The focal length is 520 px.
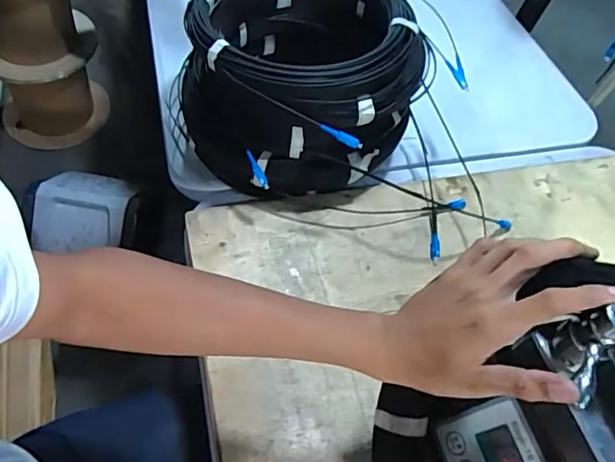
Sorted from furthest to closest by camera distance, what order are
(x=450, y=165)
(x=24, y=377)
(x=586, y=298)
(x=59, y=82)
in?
(x=59, y=82) > (x=450, y=165) > (x=24, y=377) > (x=586, y=298)

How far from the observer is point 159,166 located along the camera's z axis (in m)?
1.890

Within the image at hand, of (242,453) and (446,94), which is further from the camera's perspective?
(446,94)

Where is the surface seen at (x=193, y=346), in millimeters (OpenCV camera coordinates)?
(-94, 92, 432)

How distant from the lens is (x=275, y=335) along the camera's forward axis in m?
0.433

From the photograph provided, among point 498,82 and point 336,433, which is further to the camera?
point 498,82

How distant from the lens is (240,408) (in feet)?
1.954

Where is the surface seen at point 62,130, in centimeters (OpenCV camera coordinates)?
(-87.0, -35.5, 175.8)

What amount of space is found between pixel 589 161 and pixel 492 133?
0.151 meters

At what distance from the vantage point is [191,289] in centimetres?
42.5

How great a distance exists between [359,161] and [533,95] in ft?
1.554

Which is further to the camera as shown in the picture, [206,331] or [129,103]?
[129,103]

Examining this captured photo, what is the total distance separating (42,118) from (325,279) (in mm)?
1498

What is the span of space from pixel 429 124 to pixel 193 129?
38.2 cm

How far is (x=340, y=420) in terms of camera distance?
605 millimetres

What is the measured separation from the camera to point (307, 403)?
0.607 m

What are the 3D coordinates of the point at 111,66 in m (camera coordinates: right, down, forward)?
(-0.663, -0.555, 1.662)

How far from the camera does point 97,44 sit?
1.596m

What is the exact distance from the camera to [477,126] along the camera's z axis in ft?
3.006

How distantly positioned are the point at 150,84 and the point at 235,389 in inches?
52.08

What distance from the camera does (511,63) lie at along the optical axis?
102.9 centimetres

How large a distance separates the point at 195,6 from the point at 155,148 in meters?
1.274

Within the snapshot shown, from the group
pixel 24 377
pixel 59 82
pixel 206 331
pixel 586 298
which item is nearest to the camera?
pixel 586 298
